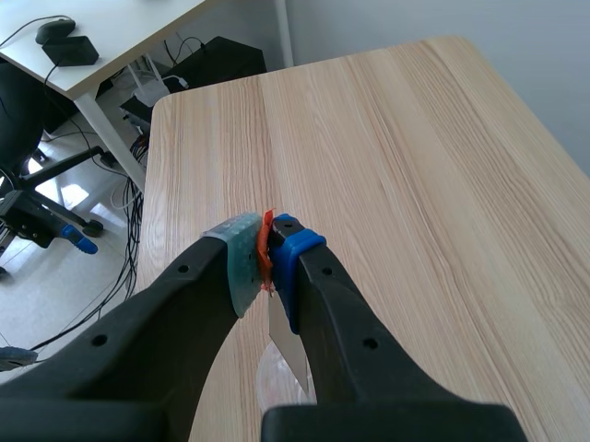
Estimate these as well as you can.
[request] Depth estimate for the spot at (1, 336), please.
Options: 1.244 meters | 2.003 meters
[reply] 1.244 meters
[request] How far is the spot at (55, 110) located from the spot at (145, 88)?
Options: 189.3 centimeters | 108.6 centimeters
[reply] 108.6 centimeters
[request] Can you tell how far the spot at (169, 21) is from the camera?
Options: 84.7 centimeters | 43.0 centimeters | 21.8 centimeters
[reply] 84.7 centimeters
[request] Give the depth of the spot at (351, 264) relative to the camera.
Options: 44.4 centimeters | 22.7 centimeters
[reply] 44.4 centimeters
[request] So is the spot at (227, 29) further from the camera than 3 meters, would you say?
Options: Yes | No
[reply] No
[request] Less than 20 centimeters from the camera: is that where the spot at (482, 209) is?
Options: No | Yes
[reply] No
